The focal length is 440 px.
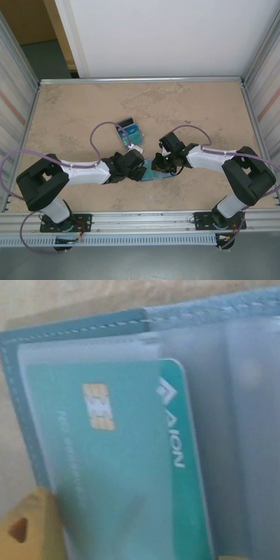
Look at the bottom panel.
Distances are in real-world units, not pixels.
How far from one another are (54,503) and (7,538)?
0.054 feet

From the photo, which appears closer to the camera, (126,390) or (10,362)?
(126,390)

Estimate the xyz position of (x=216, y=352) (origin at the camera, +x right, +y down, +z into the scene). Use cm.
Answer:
(1.5, -1.3, 8.5)

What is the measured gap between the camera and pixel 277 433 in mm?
82

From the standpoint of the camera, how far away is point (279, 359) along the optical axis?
3.00 inches

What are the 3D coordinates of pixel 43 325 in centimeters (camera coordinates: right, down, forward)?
(-2.5, -2.5, 12.1)

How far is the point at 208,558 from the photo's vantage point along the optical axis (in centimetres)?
9.5

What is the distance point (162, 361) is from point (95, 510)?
5.1cm

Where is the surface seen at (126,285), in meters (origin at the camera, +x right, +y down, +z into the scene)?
(-0.003, -0.030, 0.099)

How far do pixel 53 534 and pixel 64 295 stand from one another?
6.1 centimetres

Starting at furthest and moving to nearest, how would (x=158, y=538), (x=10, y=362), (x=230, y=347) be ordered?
(x=10, y=362) > (x=158, y=538) > (x=230, y=347)

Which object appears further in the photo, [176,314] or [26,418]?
[26,418]

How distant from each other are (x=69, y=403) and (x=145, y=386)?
28 millimetres

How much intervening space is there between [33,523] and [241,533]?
5.2 cm

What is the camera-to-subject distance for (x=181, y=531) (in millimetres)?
98

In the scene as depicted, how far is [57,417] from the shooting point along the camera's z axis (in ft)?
0.384

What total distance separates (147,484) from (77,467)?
1.00 inches

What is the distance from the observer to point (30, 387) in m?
0.123

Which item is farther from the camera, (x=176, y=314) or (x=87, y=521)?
(x=87, y=521)

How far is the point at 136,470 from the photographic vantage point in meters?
0.102

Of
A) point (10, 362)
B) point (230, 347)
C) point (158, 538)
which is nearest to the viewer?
point (230, 347)

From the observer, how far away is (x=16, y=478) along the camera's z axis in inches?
6.17

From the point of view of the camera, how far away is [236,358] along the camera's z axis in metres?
0.082
